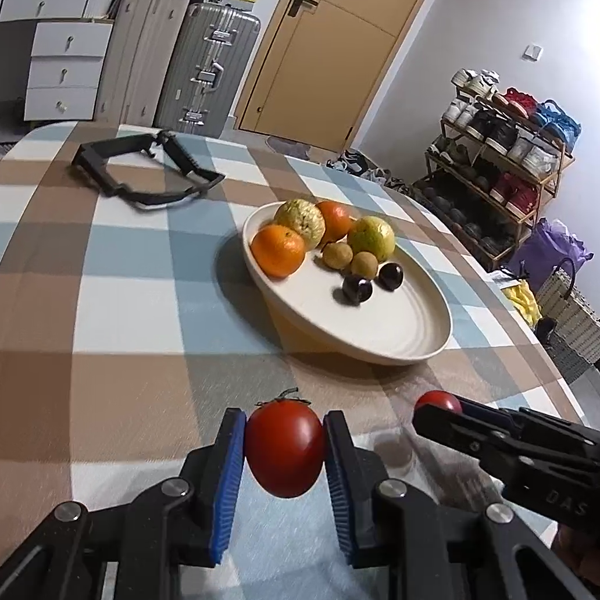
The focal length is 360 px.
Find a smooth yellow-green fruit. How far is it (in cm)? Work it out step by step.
Location: (372, 236)
Edges: (350, 230), (394, 245)
Apparent size = sqrt((394 - 350)^2 + (245 - 230)^2) = 46 px
Real size ≈ 4.5 cm
Depth = focal length * real size / apparent size = 360 * 4.5 / 46 = 35.2 cm
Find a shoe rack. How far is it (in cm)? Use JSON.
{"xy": [547, 186], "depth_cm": 123.4}
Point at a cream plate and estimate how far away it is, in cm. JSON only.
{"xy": [398, 328], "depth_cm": 30.3}
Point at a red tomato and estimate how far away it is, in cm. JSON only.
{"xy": [282, 430], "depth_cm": 11.3}
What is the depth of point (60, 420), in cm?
14.7
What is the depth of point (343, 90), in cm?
214.5
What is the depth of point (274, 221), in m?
0.303
